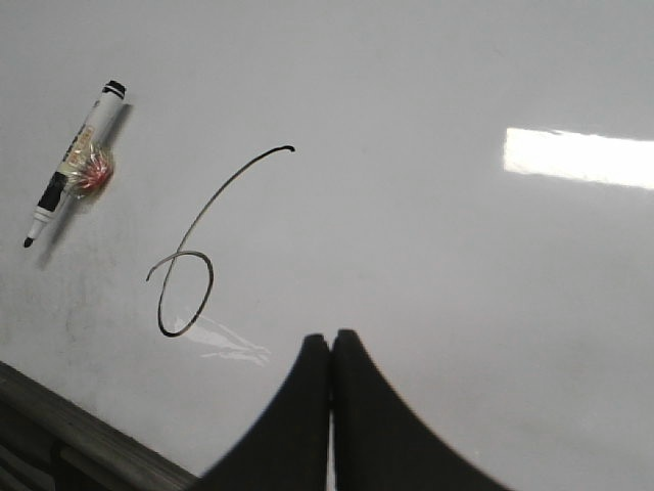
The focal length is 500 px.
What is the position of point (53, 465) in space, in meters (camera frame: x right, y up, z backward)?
(-0.189, -0.157, -0.343)

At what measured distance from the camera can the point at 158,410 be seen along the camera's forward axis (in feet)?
0.988

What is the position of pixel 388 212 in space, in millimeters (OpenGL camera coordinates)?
(33, 13, -282)

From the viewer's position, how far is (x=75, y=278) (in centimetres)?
36.8

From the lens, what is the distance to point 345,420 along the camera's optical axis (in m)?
0.084

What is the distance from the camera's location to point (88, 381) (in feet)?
1.084

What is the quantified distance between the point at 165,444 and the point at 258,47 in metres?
0.276

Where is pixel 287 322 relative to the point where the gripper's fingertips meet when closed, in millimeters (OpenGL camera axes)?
(-25, -18, -168)

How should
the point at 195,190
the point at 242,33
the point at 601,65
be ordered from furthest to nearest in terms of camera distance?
the point at 242,33, the point at 195,190, the point at 601,65

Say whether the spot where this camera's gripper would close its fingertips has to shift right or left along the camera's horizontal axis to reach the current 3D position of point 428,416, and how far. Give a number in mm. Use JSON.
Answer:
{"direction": "right", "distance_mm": 46}

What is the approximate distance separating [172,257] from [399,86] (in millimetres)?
185

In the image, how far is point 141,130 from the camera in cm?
39.6

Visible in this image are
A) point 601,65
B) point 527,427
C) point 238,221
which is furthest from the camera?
point 238,221

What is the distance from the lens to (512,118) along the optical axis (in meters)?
0.271

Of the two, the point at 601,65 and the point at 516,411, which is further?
the point at 601,65

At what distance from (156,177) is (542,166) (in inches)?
10.31

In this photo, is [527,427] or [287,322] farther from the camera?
[287,322]

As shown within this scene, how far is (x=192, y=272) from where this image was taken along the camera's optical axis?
0.325 m

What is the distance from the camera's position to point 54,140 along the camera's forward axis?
44.0cm

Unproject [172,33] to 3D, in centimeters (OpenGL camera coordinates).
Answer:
(-13.3, 16.9, -42.3)

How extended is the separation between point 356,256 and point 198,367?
0.381 feet

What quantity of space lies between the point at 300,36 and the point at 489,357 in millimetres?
252

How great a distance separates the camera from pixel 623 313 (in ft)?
0.723

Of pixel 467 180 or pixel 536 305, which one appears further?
pixel 467 180

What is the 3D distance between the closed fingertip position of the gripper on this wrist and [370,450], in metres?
0.048

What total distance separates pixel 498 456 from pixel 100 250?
0.968 ft

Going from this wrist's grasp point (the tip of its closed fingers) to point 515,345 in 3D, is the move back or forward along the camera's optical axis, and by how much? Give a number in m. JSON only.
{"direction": "forward", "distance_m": 0.117}
